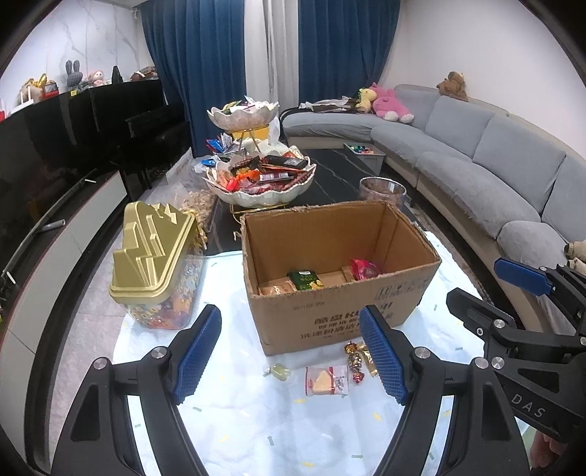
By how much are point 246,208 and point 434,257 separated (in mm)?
390

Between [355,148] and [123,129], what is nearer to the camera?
[123,129]

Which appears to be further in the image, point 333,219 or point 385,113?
point 385,113

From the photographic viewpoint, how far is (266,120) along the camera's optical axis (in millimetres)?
508

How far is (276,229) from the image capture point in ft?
1.08

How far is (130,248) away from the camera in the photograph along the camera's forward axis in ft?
0.86

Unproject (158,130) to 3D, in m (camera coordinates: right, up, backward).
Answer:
(-1.152, 1.037, -1.521)

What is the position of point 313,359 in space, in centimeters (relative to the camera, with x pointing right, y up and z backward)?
(3.3, -16.0, -29.6)

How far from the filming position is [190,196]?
63.0 cm

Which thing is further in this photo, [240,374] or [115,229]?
[115,229]

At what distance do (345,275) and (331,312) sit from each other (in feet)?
0.56

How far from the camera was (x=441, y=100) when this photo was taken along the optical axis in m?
1.37

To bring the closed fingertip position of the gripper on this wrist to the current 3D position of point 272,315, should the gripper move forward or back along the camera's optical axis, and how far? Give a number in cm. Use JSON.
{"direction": "forward", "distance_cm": 9.4}

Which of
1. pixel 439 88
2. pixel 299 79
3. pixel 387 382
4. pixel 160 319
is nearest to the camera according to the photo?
pixel 387 382

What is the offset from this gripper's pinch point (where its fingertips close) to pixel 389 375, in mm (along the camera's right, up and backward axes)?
(40, -16, 57)

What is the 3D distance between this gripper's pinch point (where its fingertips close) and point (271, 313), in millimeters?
98

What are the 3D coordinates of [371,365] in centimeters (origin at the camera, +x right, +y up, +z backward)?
(11.6, -16.8, -27.8)

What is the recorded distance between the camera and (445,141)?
138.8 cm

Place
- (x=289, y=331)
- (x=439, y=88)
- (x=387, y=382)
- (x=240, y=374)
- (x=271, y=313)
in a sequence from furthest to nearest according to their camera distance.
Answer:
(x=439, y=88) → (x=240, y=374) → (x=289, y=331) → (x=271, y=313) → (x=387, y=382)

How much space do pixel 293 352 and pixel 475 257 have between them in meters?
1.17

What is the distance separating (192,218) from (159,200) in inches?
58.87

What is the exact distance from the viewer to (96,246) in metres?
1.01

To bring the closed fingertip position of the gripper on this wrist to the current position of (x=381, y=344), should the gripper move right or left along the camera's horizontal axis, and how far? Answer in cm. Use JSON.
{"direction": "right", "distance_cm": 3.9}

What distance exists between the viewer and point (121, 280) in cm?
26.6

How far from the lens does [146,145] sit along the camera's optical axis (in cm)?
145.7

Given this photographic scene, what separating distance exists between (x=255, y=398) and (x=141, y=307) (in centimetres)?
21.7

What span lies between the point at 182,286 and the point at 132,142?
158.1cm
